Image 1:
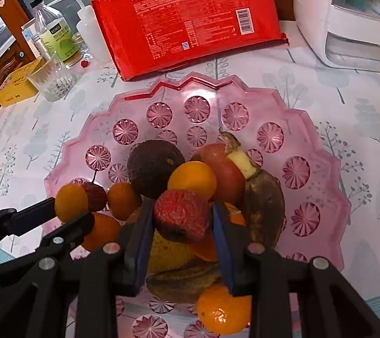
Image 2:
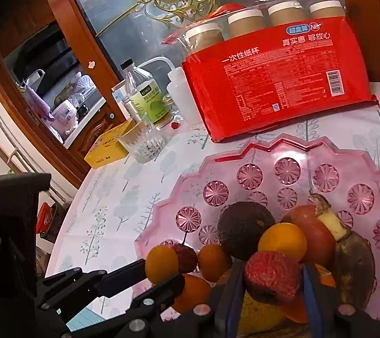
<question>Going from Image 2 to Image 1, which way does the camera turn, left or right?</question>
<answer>right</answer>
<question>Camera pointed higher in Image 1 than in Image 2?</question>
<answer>no</answer>
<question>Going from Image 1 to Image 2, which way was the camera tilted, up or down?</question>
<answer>up</answer>
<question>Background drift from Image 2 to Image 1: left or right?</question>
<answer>left</answer>
